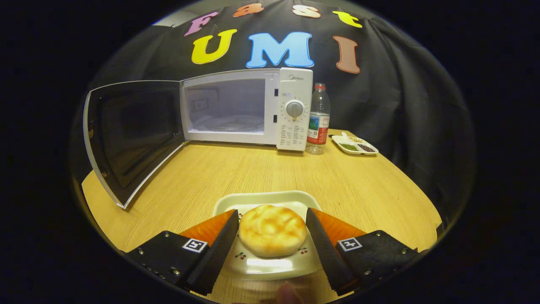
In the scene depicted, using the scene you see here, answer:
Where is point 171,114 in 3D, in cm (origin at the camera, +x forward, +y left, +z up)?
(30.9, 30.2, 14.6)

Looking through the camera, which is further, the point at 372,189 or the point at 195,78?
the point at 195,78

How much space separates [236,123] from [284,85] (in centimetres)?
21.9

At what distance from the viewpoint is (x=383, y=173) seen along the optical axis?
11.17 inches

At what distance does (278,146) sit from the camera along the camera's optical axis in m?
0.370

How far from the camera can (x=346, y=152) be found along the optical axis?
0.373 m

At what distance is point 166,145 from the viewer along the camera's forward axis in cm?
29.6

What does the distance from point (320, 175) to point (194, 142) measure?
0.419 meters

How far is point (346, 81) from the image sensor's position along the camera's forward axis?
52.9 centimetres

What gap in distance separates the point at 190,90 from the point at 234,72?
169 millimetres

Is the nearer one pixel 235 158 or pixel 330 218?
pixel 330 218

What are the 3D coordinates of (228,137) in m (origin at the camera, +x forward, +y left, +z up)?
(0.390, 0.133, 0.070)

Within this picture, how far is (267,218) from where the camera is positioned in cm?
13.3

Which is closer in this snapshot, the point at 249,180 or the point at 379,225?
the point at 379,225

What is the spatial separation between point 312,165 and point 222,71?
0.705 m

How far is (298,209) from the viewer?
0.651 ft

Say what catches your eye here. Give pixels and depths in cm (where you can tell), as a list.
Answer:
- plastic water bottle (318, 120)
- white microwave (291, 109): 30.8 cm
- small white plate (261, 198): 20.3 cm
- round golden bun (272, 231): 11.8 cm

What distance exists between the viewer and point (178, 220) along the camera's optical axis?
0.169 metres
